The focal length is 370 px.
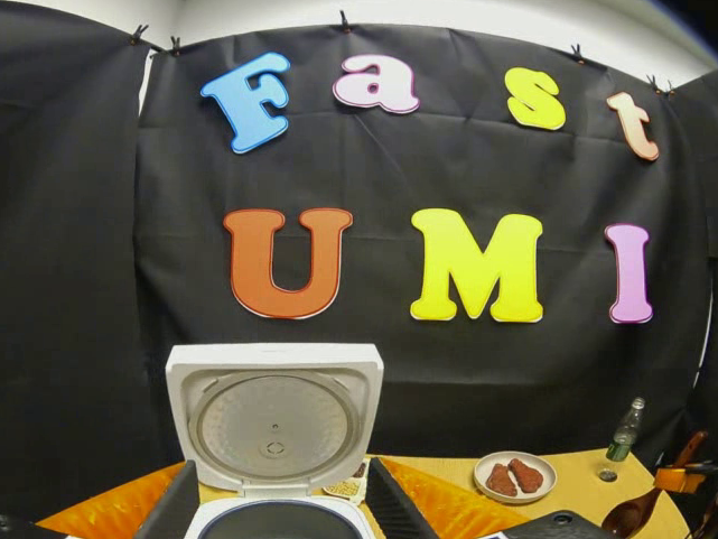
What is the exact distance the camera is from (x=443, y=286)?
83.1 cm

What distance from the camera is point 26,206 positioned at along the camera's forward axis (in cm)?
49.5

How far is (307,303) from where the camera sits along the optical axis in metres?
0.831

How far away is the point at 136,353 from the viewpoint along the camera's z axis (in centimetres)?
77.2

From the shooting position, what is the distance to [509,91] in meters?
0.802

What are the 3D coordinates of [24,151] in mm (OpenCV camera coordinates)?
(-680, -327, 471)

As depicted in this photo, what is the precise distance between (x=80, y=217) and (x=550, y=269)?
1144 millimetres

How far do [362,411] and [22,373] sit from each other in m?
0.699

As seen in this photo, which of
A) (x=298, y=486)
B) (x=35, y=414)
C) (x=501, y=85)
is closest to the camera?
(x=298, y=486)

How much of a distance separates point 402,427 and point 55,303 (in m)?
0.891

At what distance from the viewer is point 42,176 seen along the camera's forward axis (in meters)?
0.526

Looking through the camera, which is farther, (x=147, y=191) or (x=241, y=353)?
(x=147, y=191)

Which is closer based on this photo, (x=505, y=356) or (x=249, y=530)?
(x=249, y=530)

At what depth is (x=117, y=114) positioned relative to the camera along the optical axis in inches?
28.06

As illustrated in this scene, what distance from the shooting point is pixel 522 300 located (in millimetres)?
820

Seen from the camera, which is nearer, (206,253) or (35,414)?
(35,414)

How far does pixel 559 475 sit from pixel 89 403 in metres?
1.136

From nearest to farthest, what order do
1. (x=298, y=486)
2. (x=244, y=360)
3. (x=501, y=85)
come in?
(x=244, y=360) < (x=298, y=486) < (x=501, y=85)

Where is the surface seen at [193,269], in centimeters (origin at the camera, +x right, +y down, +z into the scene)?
(-40.8, -0.7, 82.1)

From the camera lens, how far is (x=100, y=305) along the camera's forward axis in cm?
68.1

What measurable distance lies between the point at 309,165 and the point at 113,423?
898 millimetres

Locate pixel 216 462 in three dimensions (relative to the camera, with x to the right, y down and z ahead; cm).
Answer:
(-16.3, 26.2, 34.6)

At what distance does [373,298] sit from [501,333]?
334mm
